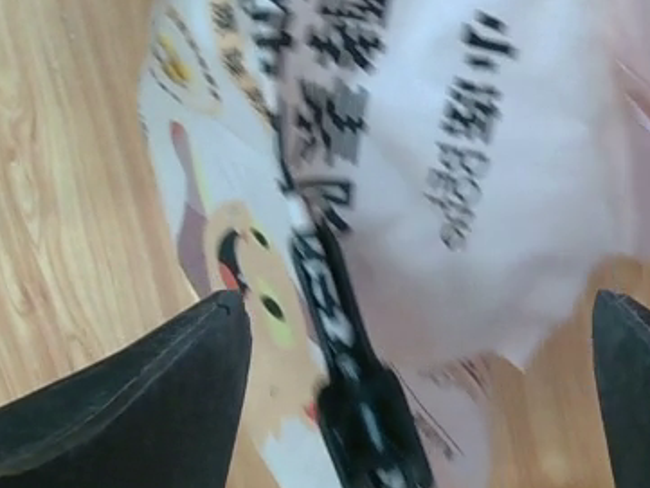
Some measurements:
<question>What's the camera depth reading for pixel (600, 216)? No need to be exact. Don't use digits.</question>
<answer>Eight inches.</answer>
<question>Pixel (69, 287) — depth? No need to be exact. Don't use digits.</question>
<answer>Sixteen inches.</answer>
<question>Estimate the distance between the camera and pixel (451, 407). No need to be exact. Don't use digits.</question>
<answer>Nine inches.</answer>
<question>How far back from the lens is pixel (146, 191)? No need to be exact. Don't use digits.</question>
<answer>Fifteen inches.</answer>
<question>distance camera pixel (645, 366)
No need to be exact. Don't use digits.</question>
<answer>Four inches.</answer>
<question>Less than 20 inches between the lens and pixel (416, 467)?</question>
<answer>Yes.</answer>
<question>Give me the range from the camera to pixel (550, 15). No need to be exact. Don't use digits.</question>
<answer>Eight inches.</answer>
